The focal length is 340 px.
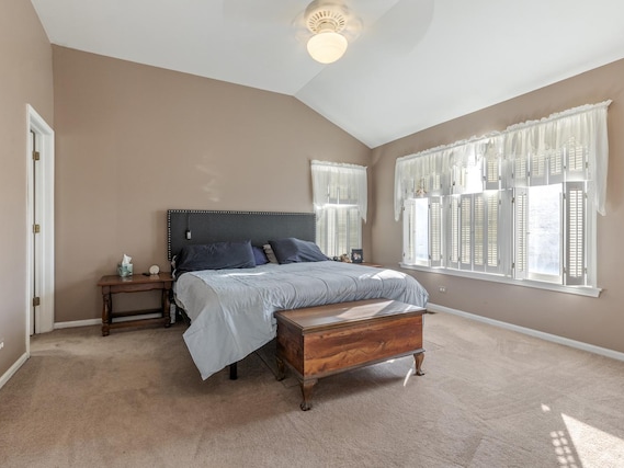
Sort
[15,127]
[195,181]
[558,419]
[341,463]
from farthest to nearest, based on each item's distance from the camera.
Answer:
1. [195,181]
2. [15,127]
3. [558,419]
4. [341,463]

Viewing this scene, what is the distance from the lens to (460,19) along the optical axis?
3137 millimetres

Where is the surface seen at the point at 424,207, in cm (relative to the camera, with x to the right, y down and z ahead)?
(167, -39, 502)

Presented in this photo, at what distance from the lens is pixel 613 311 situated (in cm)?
304

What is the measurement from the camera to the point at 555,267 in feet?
11.4

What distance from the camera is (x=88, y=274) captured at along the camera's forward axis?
4.01m

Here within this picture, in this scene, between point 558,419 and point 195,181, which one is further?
point 195,181

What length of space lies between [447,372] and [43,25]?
5.14 metres

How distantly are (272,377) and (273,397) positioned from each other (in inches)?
12.2

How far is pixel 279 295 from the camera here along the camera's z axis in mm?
2668

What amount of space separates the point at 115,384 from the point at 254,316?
116cm

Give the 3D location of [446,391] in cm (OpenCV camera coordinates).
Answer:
(96, 112, 242)

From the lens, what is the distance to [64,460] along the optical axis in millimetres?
1703

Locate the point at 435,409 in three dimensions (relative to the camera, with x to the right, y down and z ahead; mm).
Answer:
(796, 1127, 2182)

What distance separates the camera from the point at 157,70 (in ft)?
14.2

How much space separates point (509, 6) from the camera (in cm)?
286

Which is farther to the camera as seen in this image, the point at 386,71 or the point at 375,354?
the point at 386,71

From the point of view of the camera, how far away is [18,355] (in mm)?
2809

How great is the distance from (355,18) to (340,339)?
2912mm

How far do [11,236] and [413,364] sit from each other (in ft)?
11.3

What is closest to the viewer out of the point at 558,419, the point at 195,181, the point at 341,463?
the point at 341,463

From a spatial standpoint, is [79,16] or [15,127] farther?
[79,16]

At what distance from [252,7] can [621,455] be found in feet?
13.8
